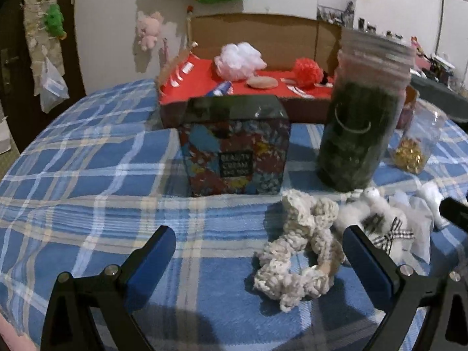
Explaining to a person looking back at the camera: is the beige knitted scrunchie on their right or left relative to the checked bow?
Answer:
Right
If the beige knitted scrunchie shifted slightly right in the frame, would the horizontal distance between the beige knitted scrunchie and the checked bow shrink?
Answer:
Yes
